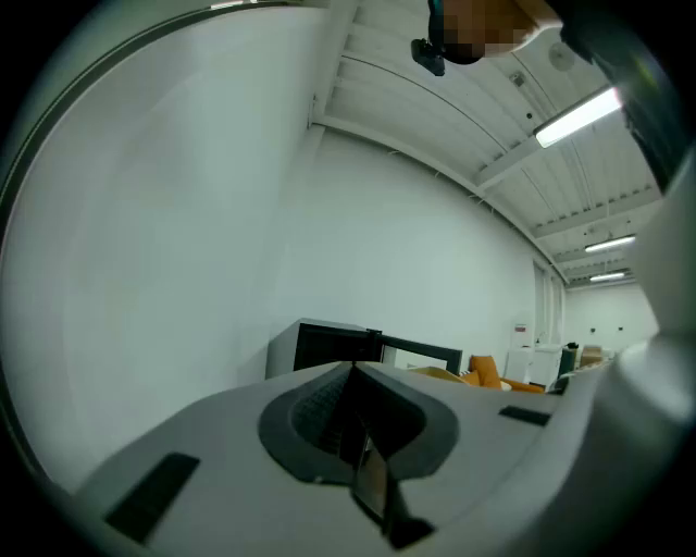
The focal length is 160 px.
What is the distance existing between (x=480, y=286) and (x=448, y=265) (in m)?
0.555

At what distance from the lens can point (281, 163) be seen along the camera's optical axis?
0.909 meters

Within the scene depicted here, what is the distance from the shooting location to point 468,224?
1.607m

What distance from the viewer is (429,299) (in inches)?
51.49

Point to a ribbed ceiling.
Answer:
[435,110]

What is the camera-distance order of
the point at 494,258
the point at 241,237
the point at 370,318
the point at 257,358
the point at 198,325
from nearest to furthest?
the point at 198,325
the point at 241,237
the point at 257,358
the point at 370,318
the point at 494,258

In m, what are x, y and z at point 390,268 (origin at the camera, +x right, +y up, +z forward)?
(0.323, 0.079, 1.239)

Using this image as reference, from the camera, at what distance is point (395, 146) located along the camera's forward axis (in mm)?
1326

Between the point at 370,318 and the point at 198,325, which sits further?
the point at 370,318

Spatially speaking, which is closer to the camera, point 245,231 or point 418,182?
point 245,231

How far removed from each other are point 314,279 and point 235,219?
59.2cm

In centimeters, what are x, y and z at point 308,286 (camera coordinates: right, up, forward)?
(-26.3, -5.4, 104.5)

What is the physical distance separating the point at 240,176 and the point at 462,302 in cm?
191.9

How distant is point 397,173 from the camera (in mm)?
1404

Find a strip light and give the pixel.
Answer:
(576, 119)

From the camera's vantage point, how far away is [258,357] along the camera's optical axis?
2.801ft

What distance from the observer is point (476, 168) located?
1440 mm

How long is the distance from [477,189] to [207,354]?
277.4cm

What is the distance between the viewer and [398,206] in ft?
4.413
